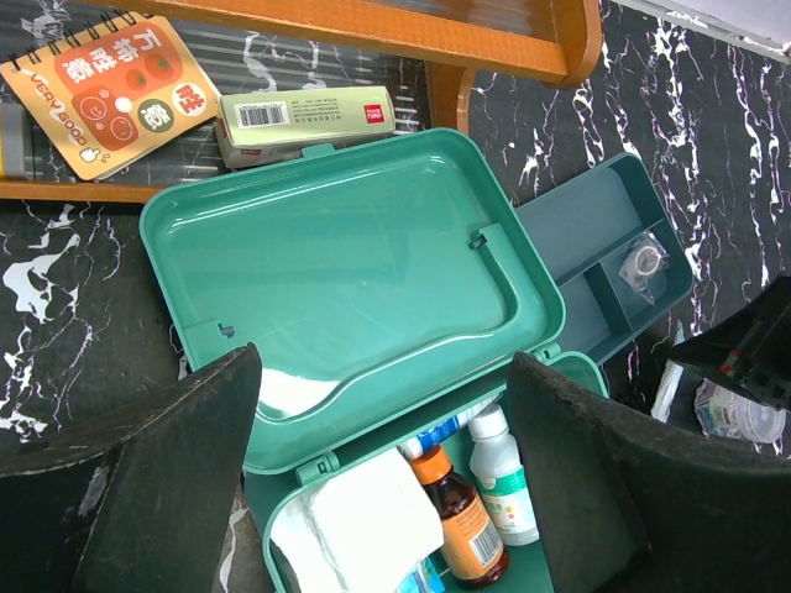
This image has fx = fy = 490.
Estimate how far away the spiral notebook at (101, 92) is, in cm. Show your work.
Physical span ~ 10.5 cm
Edges: (41, 126), (185, 46)
Span in the image = sqrt((185 - 41)**2 + (126 - 46)**2) = 165 px
Distance = focal length * physical span / span in the image = 490 * 10.5 / 165 = 31.2 cm
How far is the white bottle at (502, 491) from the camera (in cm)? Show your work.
Physical span ~ 10.0 cm
Edges: (480, 412), (518, 545)
Span in the image = sqrt((518 - 480)**2 + (545 - 412)**2) = 138 px
Distance = focal length * physical span / span in the image = 490 * 10.0 / 138 = 35.5 cm
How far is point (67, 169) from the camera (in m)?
0.301
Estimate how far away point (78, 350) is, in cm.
29.9
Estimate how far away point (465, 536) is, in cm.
33.3
